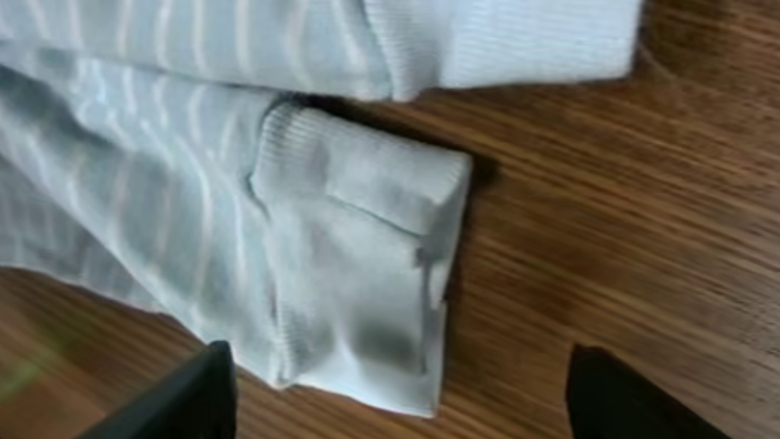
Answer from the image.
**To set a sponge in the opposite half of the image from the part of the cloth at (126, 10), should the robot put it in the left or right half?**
right

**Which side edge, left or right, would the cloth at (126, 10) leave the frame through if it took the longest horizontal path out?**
right

